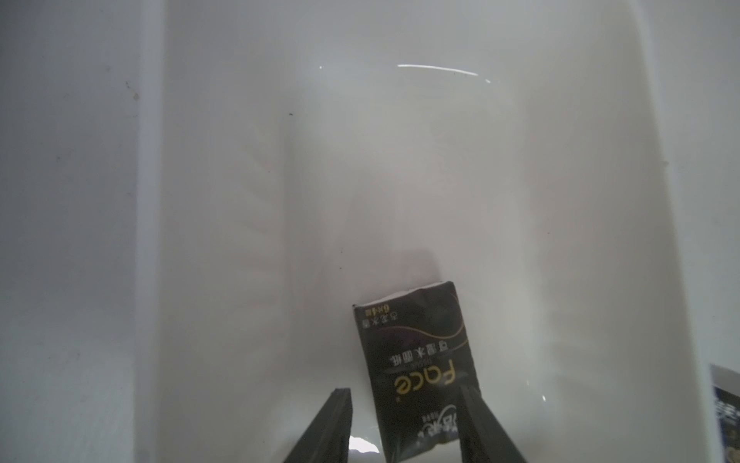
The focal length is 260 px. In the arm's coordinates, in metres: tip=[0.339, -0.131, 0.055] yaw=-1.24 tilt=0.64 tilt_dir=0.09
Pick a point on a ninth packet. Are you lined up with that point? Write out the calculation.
Ninth packet: at (421, 361)
Where the gripper would land if lowered vertically: (372, 363)
Error right in the image ~ 0.022 m
Error up in the image ~ 0.001 m
Image right, in the arm's axes = (cos(yaw), sin(yaw)) = (cos(-1.24), sin(-1.24)) = (0.325, -0.946)
Image up, in the arm's axes = (-sin(yaw), cos(yaw)) = (0.946, 0.325)
Move = error right * image right + error up * image up = 0.022 * (0.325, -0.946) + 0.001 * (0.946, 0.325) = (0.008, -0.020) m
Goal = tip + move = (0.339, -0.131) + (0.008, -0.020) = (0.347, -0.151) m
Distance to move = sqrt(0.008**2 + (-0.020)**2) = 0.022 m
Lined up (within 0.02 m)? 0.022 >= 0.02, so no
